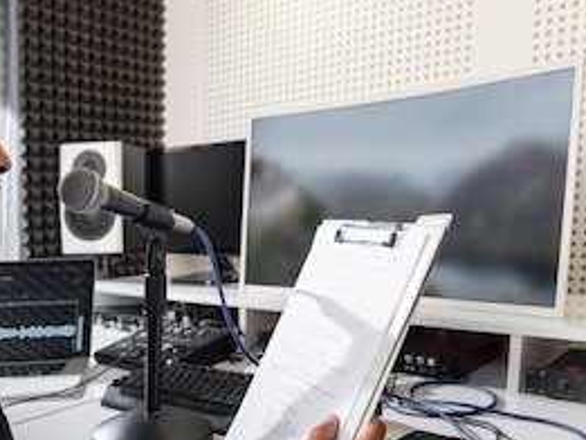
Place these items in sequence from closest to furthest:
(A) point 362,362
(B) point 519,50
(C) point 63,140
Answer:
(A) point 362,362, (B) point 519,50, (C) point 63,140

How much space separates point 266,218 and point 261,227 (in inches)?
1.0

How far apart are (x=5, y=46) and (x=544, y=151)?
190cm

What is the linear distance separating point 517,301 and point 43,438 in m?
0.85

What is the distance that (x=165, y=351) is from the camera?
130cm

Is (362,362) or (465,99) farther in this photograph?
(465,99)

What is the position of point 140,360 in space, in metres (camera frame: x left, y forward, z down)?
(0.31, 1.25, 0.29)

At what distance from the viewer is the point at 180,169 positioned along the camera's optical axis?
2.02m

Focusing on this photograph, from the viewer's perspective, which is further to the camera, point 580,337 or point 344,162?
point 344,162

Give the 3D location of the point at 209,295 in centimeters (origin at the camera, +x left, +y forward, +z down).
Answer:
(21, 158, 19)

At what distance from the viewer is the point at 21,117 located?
2.24 metres

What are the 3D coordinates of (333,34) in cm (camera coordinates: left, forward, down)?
(-12, 207, -57)

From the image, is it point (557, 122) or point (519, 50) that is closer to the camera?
point (557, 122)

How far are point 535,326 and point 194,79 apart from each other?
174cm

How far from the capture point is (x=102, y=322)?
5.86ft

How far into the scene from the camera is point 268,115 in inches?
60.3

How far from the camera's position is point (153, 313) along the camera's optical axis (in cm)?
89

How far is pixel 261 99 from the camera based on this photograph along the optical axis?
2.24 metres

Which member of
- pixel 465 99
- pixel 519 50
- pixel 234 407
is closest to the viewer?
pixel 234 407

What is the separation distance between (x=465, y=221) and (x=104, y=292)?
45.5 inches

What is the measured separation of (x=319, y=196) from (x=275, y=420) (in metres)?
0.73

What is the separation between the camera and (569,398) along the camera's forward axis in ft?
3.72

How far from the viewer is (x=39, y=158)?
228cm
